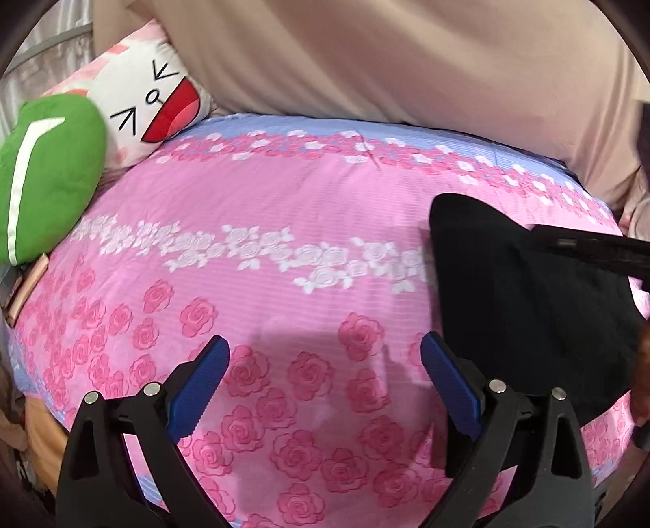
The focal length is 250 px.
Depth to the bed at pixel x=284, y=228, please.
I'd say 26.1 cm.
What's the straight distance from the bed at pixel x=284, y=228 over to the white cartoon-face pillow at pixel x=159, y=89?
roughly 47.4 cm
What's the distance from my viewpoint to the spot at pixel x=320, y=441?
Around 13.3 cm.
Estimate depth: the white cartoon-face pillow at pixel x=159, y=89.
Estimated at 35.4 cm.
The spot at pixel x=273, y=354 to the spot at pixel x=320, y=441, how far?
About 7.2 cm, straight-line.
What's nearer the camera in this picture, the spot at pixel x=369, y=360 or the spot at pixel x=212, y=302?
It's the spot at pixel x=369, y=360.
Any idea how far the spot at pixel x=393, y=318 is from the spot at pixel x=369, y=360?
I get 4.1 cm.
